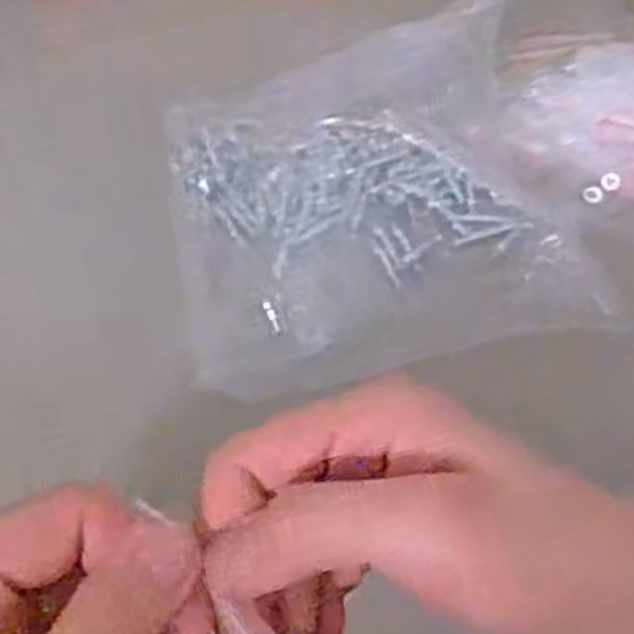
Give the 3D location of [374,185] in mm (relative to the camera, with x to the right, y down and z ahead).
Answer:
(32, -68, 470)

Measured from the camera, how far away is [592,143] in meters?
0.502

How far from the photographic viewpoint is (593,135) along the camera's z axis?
507 mm

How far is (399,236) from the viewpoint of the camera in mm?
450

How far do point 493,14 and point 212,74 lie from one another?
0.269 meters

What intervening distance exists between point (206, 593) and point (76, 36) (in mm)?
515

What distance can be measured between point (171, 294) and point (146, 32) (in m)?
0.303

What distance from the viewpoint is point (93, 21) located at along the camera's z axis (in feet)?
2.166

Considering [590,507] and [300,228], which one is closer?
[590,507]

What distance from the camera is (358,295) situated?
42.8 cm

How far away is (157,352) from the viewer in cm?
42.1

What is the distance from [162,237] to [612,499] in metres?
0.252

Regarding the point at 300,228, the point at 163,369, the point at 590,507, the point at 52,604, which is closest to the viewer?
the point at 52,604

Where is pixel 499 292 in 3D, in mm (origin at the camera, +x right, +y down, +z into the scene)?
(87, -11, 416)

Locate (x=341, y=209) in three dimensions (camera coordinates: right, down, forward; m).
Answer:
(0.014, -0.054, 0.461)

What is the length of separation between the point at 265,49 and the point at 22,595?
54.0cm

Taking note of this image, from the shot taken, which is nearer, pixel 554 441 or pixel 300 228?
pixel 554 441

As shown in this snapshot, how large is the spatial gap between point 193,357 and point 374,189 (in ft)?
0.430

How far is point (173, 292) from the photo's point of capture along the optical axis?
0.443 meters

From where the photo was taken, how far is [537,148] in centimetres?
51.2

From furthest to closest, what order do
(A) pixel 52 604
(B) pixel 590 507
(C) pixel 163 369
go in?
(C) pixel 163 369 → (B) pixel 590 507 → (A) pixel 52 604

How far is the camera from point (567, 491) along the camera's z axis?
0.375 metres

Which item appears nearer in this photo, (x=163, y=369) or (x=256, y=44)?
(x=163, y=369)
